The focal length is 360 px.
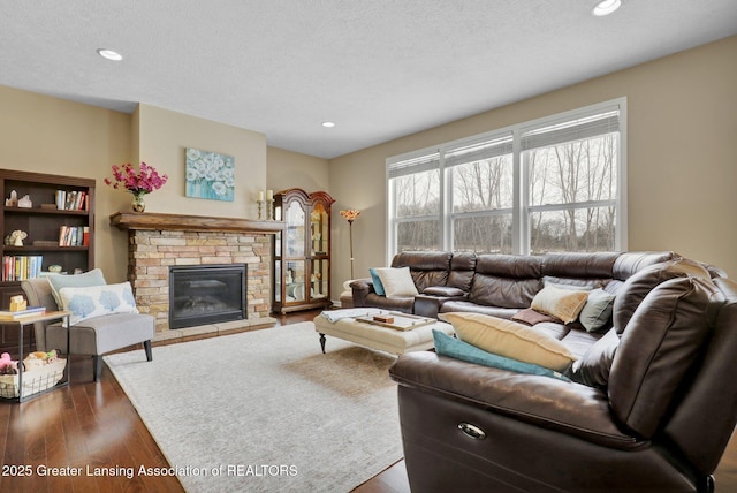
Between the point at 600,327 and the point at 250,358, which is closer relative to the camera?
the point at 600,327

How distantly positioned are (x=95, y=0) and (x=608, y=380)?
352 centimetres

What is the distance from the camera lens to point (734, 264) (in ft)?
9.28

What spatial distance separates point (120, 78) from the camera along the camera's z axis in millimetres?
3535

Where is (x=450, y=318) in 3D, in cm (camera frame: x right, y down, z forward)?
(32, 28, 138)

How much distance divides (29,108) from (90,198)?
113 cm

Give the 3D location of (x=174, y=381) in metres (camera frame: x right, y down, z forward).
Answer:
(-1.48, 1.03, 2.72)

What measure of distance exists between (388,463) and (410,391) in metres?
0.65

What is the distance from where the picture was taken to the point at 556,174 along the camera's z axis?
154 inches

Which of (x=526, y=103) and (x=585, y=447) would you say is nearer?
(x=585, y=447)

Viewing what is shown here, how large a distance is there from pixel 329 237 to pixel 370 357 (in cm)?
336

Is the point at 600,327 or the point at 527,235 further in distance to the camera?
the point at 527,235

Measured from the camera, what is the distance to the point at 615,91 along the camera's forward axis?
11.3 feet

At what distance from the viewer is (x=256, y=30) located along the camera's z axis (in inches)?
108

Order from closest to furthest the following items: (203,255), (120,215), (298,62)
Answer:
1. (298,62)
2. (120,215)
3. (203,255)

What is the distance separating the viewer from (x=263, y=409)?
2.27 metres

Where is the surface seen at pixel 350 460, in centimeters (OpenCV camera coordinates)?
(-9, 104, 174)

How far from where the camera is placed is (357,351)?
347 cm

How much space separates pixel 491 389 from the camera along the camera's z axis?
3.60 ft

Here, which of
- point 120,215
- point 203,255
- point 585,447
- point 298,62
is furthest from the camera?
point 203,255

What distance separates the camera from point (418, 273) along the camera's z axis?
466 centimetres

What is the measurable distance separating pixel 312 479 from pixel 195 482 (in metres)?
0.52

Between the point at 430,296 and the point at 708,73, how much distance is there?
3.06 meters
